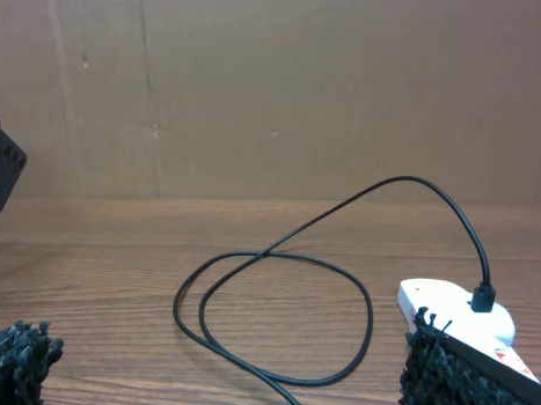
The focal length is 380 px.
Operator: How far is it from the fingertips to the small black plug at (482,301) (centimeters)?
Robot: 27.5 cm
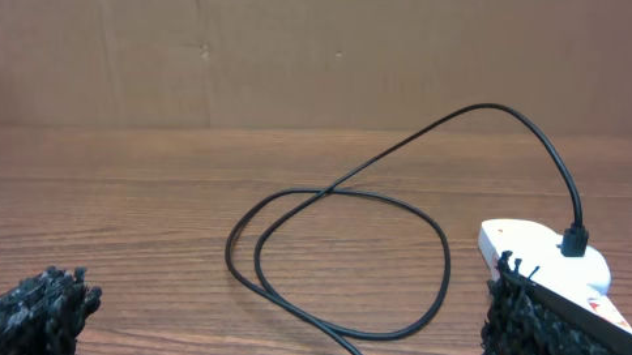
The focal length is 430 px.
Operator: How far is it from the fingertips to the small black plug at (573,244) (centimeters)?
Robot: 27.5 cm
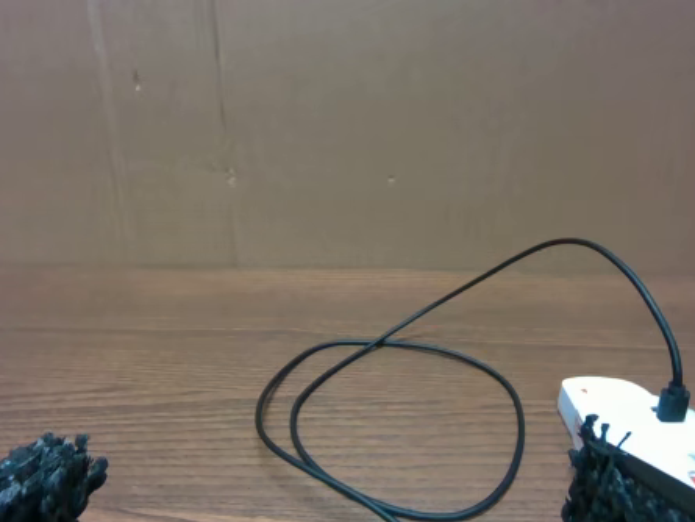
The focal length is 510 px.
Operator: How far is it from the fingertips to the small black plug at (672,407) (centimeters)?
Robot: 27.6 cm
